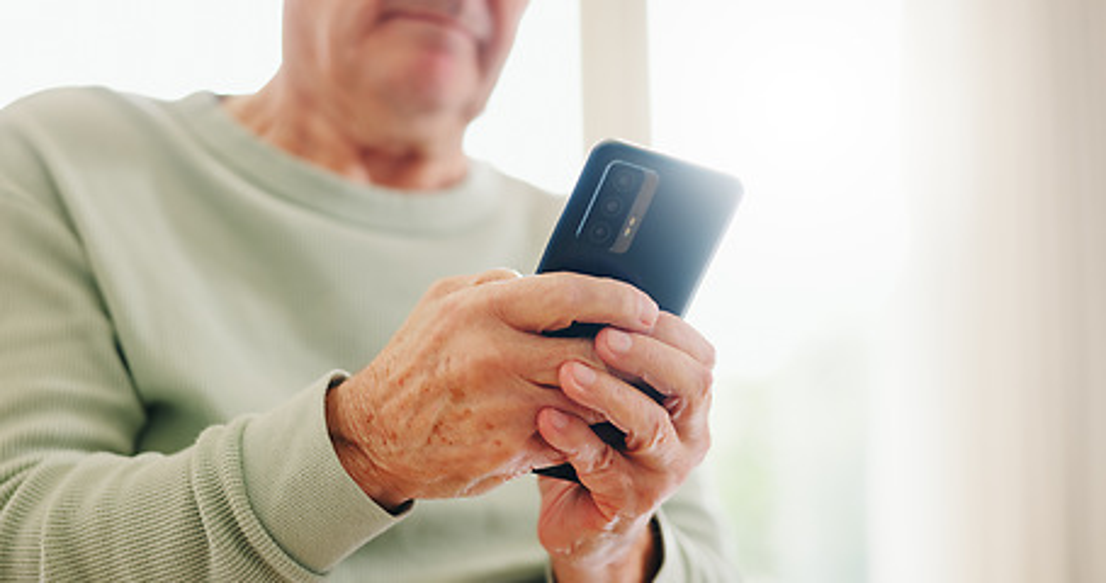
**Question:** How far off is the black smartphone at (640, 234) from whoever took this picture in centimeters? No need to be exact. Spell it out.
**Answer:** fifty-six centimetres

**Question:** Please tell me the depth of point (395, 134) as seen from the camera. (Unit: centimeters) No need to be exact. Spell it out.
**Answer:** seventy-eight centimetres

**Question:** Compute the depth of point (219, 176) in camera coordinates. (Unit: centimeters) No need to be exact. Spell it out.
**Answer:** seventy-four centimetres

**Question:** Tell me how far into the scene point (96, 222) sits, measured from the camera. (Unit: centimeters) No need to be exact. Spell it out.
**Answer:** sixty-six centimetres

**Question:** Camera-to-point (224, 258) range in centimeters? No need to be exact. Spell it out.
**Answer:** seventy-two centimetres

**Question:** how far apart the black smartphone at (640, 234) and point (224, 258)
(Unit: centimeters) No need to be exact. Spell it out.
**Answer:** twenty-eight centimetres

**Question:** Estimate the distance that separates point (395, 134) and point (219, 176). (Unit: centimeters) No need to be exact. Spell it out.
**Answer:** eleven centimetres

